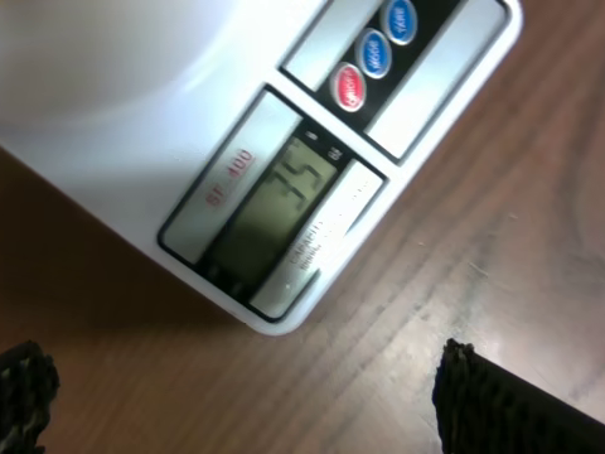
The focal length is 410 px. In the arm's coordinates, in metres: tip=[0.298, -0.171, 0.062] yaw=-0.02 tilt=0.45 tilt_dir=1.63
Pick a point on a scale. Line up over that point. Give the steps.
Scale: pixel (236, 121)
Going straight down, the gripper lands at: (251, 320)
Error right in the picture ≈ -0.005 m
Error up in the picture ≈ 0.070 m
Picture right, in the arm's axes = (cos(yaw), sin(yaw)) = (cos(-0.02), sin(-0.02)) = (1.000, -0.020)
Picture up, in the arm's axes = (-sin(yaw), cos(yaw)) = (0.020, 1.000)
Move = error right × picture right + error up × picture up = -0.005 × (1.000, -0.020) + 0.070 × (0.020, 1.000) = (-0.004, 0.070) m
New position = tip + move = (0.298, -0.171) + (-0.004, 0.070) = (0.294, -0.101) m
Length of the move = √((-0.004)² + 0.070²) = 0.070 m
Lined up to begin with (within 0.02 m)? 0.070 ≥ 0.02, so no
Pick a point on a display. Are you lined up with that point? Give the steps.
Display: pixel (247, 250)
Going straight down, the gripper lands at: (251, 320)
Error right in the picture ≈ -0.002 m
Error up in the picture ≈ 0.026 m
Picture right, in the arm's axes = (cos(yaw), sin(yaw)) = (cos(-0.02), sin(-0.02)) = (1.000, -0.020)
Picture up, in the arm's axes = (-sin(yaw), cos(yaw)) = (0.020, 1.000)
Move = error right × picture right + error up × picture up = -0.002 × (1.000, -0.020) + 0.026 × (0.020, 1.000) = (-0.001, 0.026) m
New position = tip + move = (0.298, -0.171) + (-0.001, 0.026) = (0.297, -0.145) m
Length of the move = √((-0.001)² + 0.026²) = 0.026 m
Lined up (within 0.02 m)? 0.026 ≥ 0.02, so no
